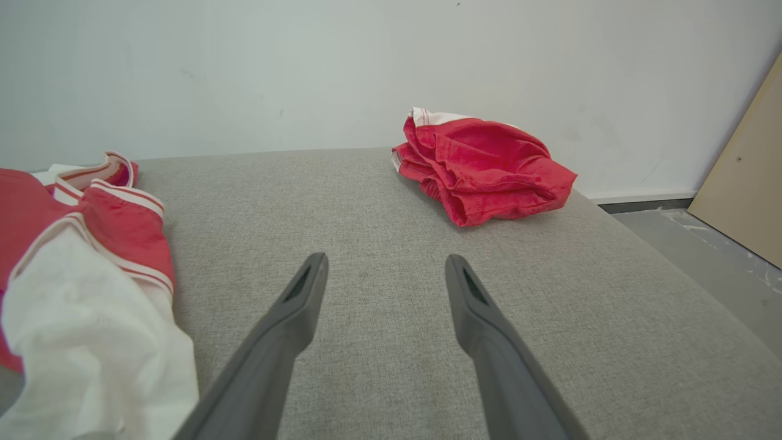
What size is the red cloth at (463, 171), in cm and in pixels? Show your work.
Real size ≈ 18.3 cm
Edge pixels: (392, 157), (570, 192)
Apparent size = √((570 - 392)² + (192 - 157)²) = 181 px
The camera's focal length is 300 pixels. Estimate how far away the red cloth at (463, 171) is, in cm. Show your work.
Distance = focal length · real size / apparent size = 300 · 18.3 / 181 = 30.3 cm
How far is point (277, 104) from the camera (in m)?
0.636
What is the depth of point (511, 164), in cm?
33.0
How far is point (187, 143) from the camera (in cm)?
64.7
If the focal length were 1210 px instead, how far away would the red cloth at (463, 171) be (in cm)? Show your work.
Distance = focal length · real size / apparent size = 1210 · 18.3 / 181 = 122.3 cm
